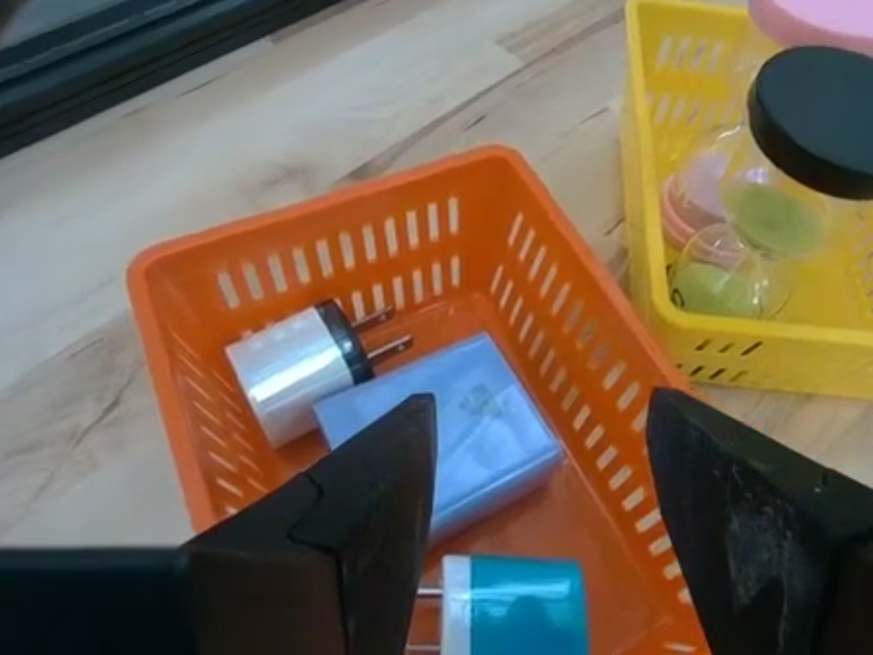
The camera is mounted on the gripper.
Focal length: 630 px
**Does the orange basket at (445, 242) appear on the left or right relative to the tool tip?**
left

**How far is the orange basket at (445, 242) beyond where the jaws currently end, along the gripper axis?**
about 10.3 centimeters

